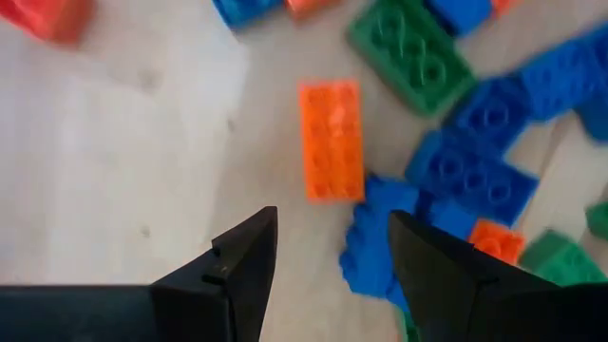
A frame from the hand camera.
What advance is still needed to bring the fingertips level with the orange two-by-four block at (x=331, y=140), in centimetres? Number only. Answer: 6.1
